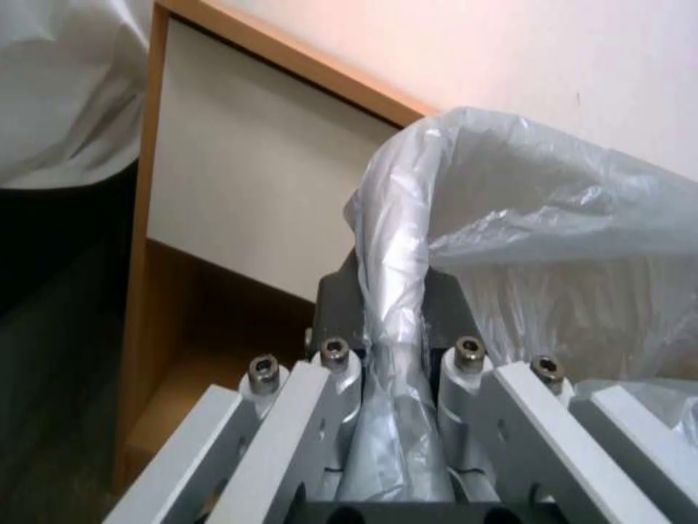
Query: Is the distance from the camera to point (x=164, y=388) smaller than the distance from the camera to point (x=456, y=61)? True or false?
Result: true
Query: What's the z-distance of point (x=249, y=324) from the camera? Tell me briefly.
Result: The distance between the lens and point (x=249, y=324) is 62.8 cm.
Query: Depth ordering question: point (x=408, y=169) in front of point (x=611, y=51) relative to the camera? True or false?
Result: true
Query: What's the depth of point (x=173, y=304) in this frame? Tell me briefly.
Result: The camera's distance to point (x=173, y=304) comes out to 45.5 cm.
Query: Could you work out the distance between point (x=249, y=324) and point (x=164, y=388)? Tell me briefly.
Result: Straight-line distance, point (x=249, y=324) to point (x=164, y=388): 17.6 cm.
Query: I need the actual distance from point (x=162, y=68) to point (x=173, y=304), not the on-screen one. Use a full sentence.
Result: Measured in 3D, the distance from point (x=162, y=68) to point (x=173, y=304) is 25.0 cm.
